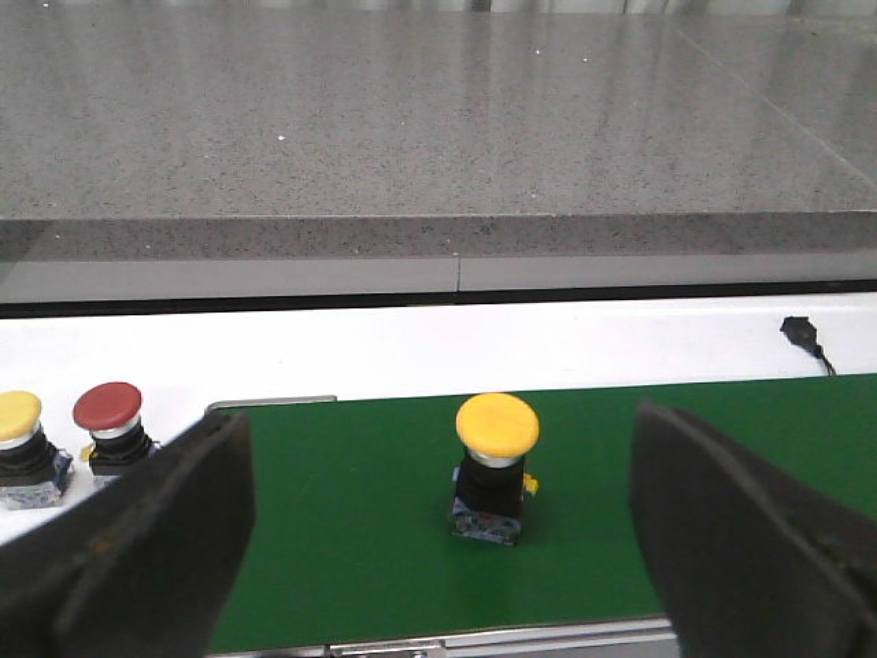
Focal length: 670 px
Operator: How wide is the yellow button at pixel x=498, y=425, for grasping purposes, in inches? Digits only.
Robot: 1.5
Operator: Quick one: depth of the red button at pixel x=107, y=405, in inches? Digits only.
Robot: 15.8
